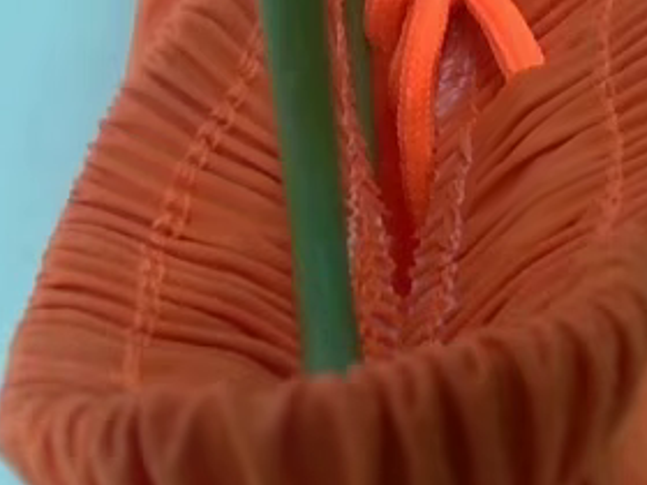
the surface at 45,416 camera depth:
69 mm
camera depth of the surface at 414,275:
91 mm
depth at the surface at 627,273:
75 mm
